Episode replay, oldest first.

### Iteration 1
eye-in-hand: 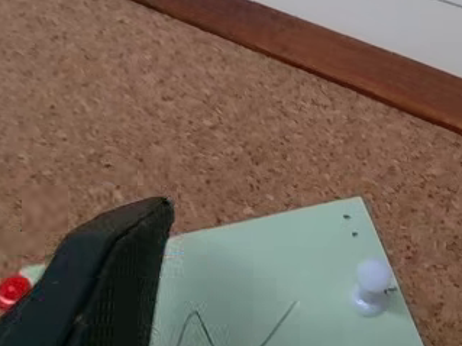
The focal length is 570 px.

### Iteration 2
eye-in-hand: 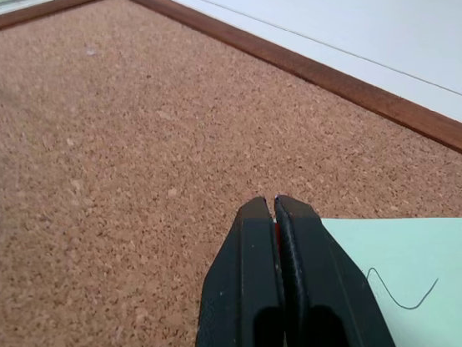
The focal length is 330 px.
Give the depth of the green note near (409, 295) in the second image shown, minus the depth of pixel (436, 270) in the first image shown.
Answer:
-2.2 cm
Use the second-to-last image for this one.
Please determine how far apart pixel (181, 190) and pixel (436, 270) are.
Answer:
5.9 cm
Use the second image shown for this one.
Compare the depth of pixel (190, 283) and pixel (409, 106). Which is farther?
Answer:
pixel (409, 106)
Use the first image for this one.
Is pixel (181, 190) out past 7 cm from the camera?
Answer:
yes
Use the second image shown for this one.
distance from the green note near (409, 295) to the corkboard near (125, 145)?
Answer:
11.4 cm
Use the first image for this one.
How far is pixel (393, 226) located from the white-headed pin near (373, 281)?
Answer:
1.9 cm
